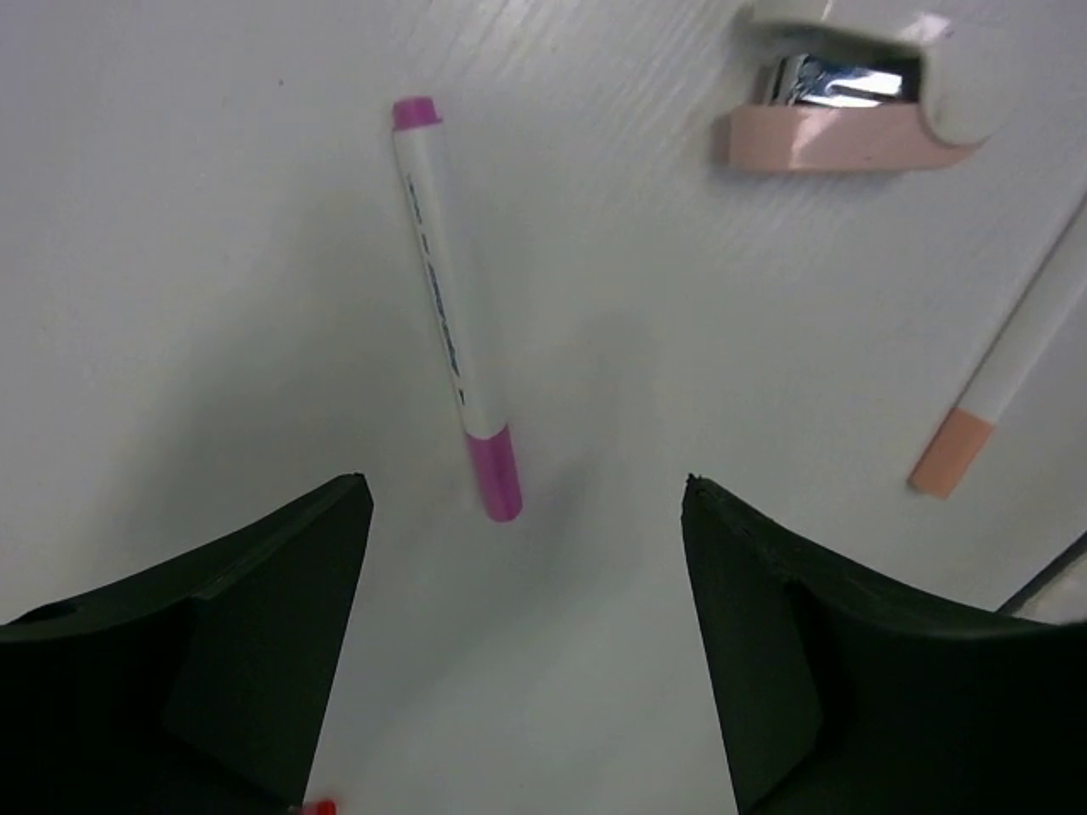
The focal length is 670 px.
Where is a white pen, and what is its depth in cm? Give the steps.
Location: (447, 253)
Opposite edges: (408, 99), (512, 518)
Apparent size = √((512 - 408)² + (518 - 99)²) = 432 px
Actual size ≈ 12.4 cm
Distance from the camera = focal length · actual size / apparent size = 670 · 12.4 / 432 = 19.2 cm
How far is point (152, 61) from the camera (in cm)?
15.7
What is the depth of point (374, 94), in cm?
16.5
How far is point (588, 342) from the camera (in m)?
0.198
